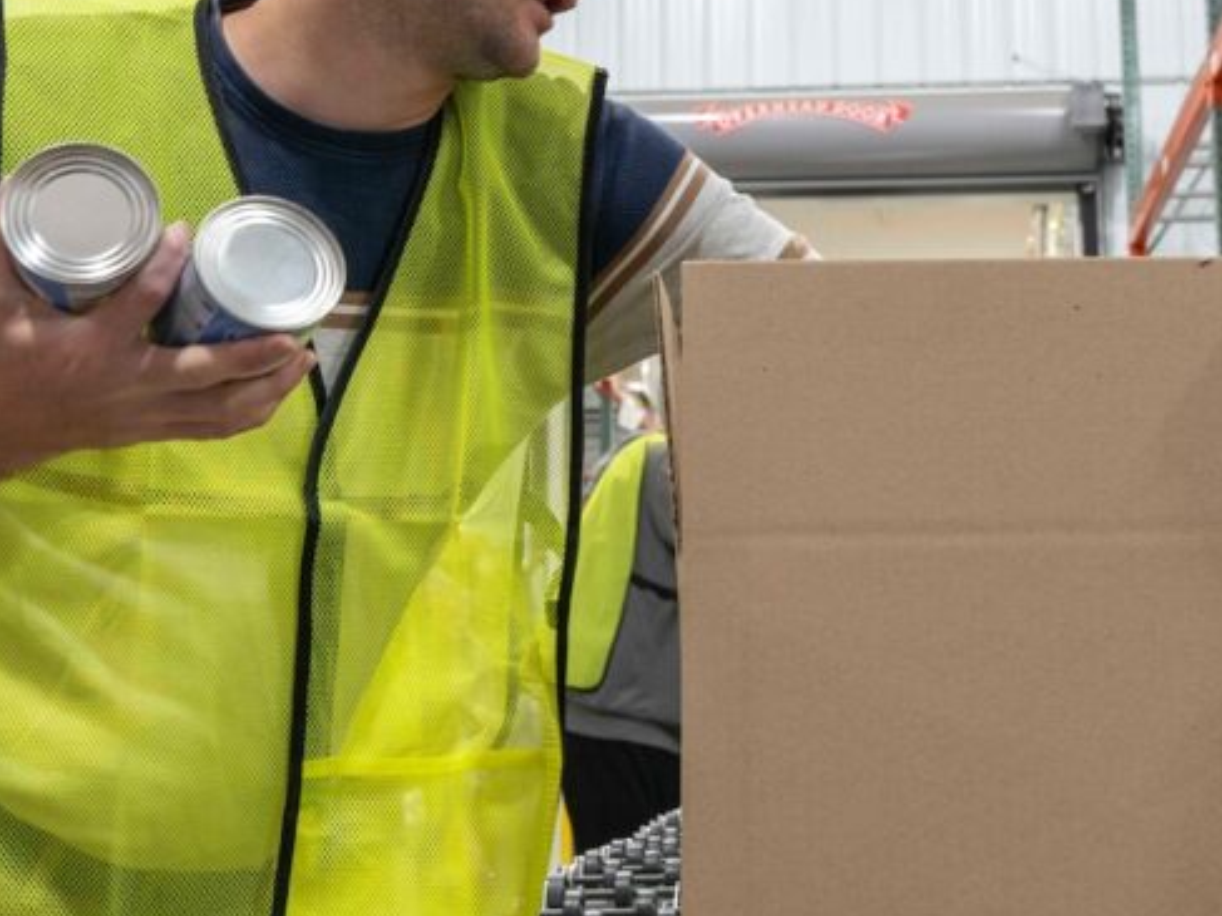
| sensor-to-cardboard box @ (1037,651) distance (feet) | 3.8 |
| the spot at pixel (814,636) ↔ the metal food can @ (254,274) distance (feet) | 1.1 |
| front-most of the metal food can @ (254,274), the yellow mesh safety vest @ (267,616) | metal food can |
